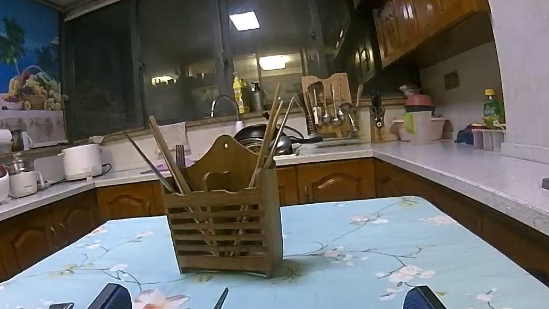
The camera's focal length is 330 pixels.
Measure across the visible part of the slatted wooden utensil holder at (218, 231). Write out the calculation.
Real size ≈ 18.4 cm
Opposite edges: (216, 140), (226, 269)
Apparent size = sqrt((226 - 216)^2 + (269 - 140)^2) = 129 px
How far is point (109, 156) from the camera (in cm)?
210.7
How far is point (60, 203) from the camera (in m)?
1.307
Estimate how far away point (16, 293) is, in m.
0.382
